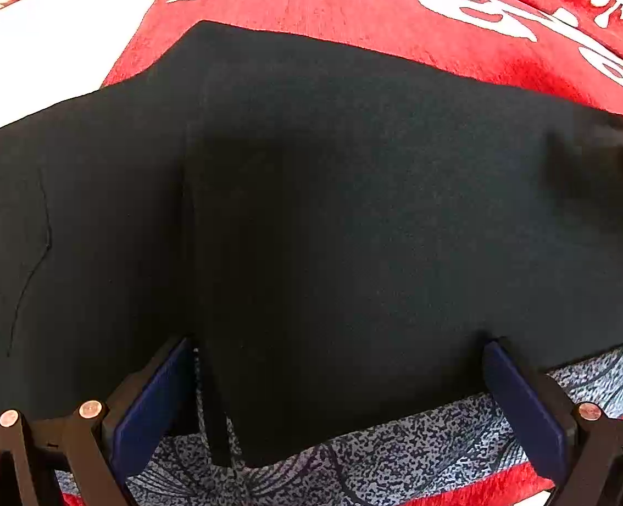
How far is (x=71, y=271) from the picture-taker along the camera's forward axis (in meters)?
0.10

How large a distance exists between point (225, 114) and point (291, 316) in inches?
2.98

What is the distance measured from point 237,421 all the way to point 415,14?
272 millimetres

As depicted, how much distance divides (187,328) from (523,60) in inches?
10.80

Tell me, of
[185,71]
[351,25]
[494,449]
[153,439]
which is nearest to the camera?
[153,439]

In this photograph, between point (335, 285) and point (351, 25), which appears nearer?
point (335, 285)

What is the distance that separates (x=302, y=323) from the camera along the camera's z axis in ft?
0.34

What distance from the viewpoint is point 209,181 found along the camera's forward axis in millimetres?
110

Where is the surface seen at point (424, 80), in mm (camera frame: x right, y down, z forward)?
(47, -73, 125)

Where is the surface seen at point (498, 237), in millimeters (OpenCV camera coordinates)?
(70, -5, 113)

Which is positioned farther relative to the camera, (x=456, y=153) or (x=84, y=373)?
(x=456, y=153)

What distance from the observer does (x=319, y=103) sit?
4.58 inches

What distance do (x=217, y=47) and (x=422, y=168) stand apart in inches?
4.01

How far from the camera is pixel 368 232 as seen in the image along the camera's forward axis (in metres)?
0.11

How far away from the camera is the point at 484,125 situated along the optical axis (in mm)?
123

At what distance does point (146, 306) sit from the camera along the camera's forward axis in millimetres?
102

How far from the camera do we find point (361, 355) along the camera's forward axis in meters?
0.10

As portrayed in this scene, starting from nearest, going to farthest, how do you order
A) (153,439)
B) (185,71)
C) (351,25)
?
(153,439), (185,71), (351,25)

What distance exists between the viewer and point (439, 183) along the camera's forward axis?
0.377 feet

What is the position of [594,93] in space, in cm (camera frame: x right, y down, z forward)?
(24.0, -13.5, 19.1)

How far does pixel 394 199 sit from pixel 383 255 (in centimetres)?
2.0

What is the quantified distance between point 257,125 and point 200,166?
0.082 feet

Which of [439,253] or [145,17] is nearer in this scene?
[439,253]
